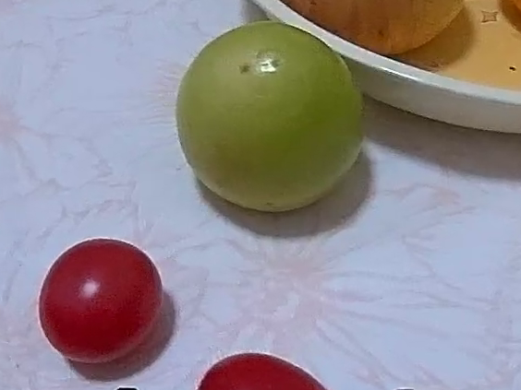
1. Estimate how far from the lens the green fruit at column 270, row 100 is.
approx. 179 mm
2. Any idea how wide the green fruit at column 270, row 100 is?
approx. 51 mm
3. Is the width of the red cherry tomato at column 101, row 291 above 10 mm? Reply YES or NO.
YES
4. Tell me the distance from the viewpoint to the red cherry tomato at column 101, row 291.
approx. 167 mm
